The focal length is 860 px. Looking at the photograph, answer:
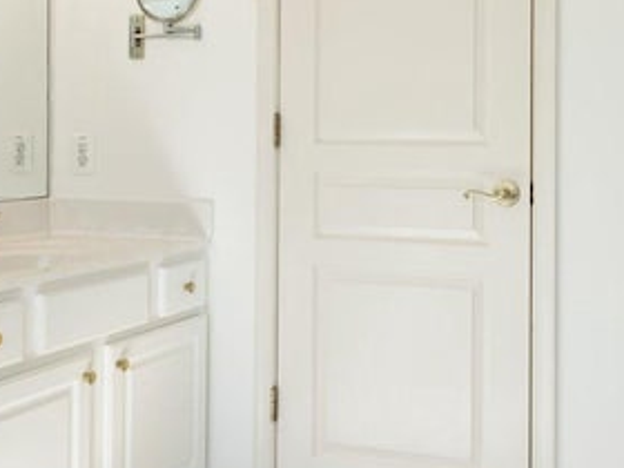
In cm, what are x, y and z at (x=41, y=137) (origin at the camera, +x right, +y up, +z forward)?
(-81, 31, 281)

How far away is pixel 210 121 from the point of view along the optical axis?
261 cm

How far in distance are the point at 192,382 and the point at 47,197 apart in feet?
2.50

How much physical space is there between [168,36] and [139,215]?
54 cm

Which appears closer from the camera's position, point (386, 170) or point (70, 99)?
point (386, 170)

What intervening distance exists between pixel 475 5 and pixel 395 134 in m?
0.41

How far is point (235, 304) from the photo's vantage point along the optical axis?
2.63 meters

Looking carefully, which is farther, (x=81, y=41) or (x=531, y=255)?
(x=81, y=41)

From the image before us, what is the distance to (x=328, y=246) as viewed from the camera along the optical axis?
2.48 meters

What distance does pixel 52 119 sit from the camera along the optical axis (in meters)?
2.84

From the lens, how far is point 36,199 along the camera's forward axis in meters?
2.82

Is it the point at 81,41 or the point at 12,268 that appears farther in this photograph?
the point at 81,41

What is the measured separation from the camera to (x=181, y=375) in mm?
2551

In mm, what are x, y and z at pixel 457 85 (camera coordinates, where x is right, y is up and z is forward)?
(387, 394, 2246)

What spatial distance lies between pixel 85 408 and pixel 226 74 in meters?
0.98

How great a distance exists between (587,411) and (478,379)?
296mm

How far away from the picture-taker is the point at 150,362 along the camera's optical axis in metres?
2.43

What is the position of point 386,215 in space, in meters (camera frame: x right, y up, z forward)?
(0.21, 0.05, 2.38)

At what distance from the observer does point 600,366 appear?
2.15 metres

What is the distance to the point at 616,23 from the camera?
2041 millimetres

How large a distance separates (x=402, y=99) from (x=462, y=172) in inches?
10.4
